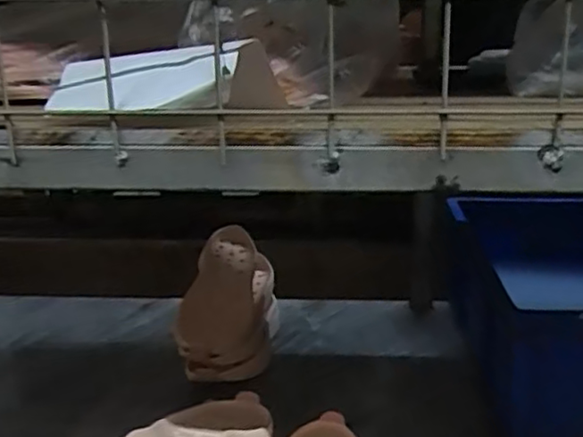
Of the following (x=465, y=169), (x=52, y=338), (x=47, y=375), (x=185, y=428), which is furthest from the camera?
(x=52, y=338)

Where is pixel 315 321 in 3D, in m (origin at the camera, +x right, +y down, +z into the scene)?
(0.040, 0.169, 1.067)

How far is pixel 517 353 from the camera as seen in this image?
2.193ft

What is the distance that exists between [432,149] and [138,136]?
183mm

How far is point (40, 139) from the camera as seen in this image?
16.72 inches

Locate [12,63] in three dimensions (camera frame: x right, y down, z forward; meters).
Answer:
(-0.244, -0.135, 0.582)

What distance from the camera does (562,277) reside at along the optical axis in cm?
101.4

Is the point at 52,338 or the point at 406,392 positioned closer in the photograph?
the point at 406,392

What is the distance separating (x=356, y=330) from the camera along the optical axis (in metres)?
1.012

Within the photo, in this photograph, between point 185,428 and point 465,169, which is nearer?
point 465,169

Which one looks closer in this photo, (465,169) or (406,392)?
(465,169)

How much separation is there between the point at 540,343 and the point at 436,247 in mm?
446

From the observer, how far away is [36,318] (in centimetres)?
113.7

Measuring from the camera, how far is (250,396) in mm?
719

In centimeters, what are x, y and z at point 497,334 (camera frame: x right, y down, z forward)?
(22.4, 12.7, 69.8)

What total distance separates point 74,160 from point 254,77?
12.7 cm

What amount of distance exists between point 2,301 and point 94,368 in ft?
1.205

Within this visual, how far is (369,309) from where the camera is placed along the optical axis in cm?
110.5

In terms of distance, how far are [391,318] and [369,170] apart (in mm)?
686

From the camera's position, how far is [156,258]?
1931 millimetres

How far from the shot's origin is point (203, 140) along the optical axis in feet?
1.344

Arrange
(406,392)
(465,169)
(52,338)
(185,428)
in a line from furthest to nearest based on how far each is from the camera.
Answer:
(52,338) → (406,392) → (185,428) → (465,169)

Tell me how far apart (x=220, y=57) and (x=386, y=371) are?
61.3cm
